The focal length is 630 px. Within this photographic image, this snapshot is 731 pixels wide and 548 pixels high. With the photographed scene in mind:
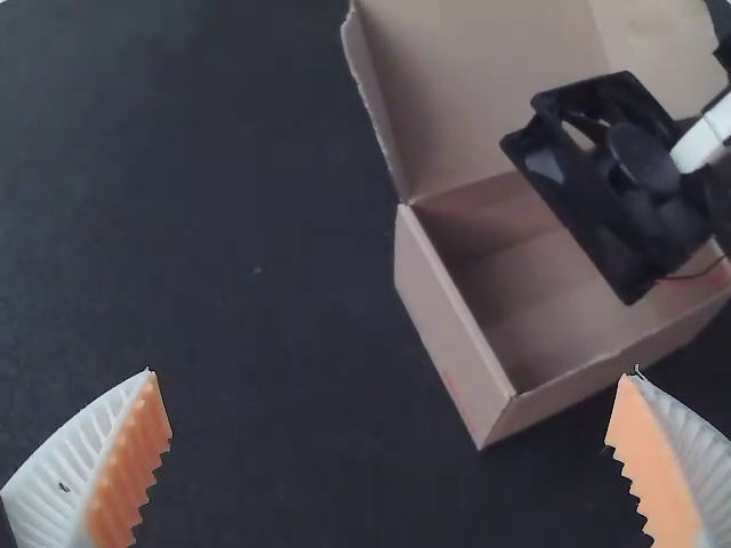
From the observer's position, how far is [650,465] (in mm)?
110

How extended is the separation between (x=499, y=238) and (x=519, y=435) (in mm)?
135

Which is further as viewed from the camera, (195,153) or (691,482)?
(195,153)

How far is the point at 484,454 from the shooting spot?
1.197 feet

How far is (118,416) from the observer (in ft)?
0.367

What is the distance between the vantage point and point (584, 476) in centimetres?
35.8

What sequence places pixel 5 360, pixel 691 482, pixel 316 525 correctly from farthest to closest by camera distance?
pixel 5 360, pixel 316 525, pixel 691 482

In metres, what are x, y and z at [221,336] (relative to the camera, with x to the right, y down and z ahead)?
(-0.112, 0.033, 0.396)

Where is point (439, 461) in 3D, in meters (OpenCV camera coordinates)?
(0.027, 0.105, 0.361)

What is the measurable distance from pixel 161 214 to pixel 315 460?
220mm

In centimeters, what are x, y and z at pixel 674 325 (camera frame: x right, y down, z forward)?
(16.0, 2.3, 32.8)

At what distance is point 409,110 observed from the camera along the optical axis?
1.121 ft

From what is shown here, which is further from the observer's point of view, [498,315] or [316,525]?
[498,315]

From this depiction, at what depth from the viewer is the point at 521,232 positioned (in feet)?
1.407

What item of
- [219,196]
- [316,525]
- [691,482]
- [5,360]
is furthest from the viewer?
[219,196]

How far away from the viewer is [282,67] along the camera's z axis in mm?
533

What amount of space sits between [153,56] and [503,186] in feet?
1.261

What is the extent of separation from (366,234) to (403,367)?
0.103m

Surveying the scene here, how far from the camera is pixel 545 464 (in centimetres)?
36.2

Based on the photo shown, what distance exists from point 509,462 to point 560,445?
0.034 meters

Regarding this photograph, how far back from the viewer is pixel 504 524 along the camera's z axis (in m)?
0.342

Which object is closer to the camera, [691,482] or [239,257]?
[691,482]

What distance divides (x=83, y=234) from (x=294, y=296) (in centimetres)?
18.0
